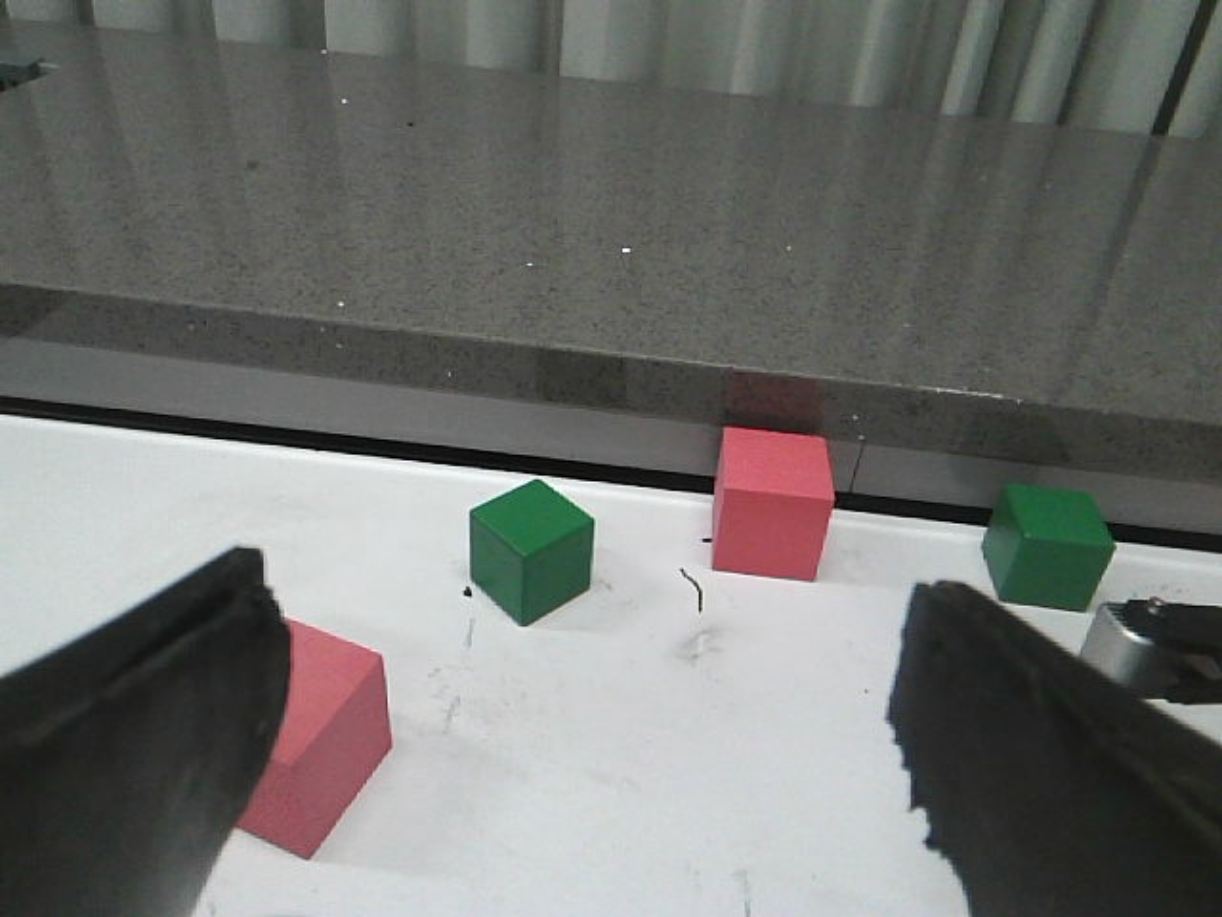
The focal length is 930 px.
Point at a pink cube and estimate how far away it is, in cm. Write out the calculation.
Pixel: (774, 497)
Endpoints: (765, 575), (781, 435)
Apparent span = √((781 - 765)² + (575 - 435)²) = 141 px
Real span ≈ 8.1 cm
Depth = focal length · real span / apparent span = 930 · 8.1 / 141 = 53.4 cm
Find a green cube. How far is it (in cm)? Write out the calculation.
Pixel: (531, 539)
Endpoints: (476, 581), (586, 516)
Apparent span = √((586 - 476)² + (581 - 516)²) = 128 px
Real span ≈ 7.1 cm
Depth = focal length · real span / apparent span = 930 · 7.1 / 128 = 51.6 cm
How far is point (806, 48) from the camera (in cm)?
106.6
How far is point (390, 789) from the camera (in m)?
0.408
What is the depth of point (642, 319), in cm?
58.7
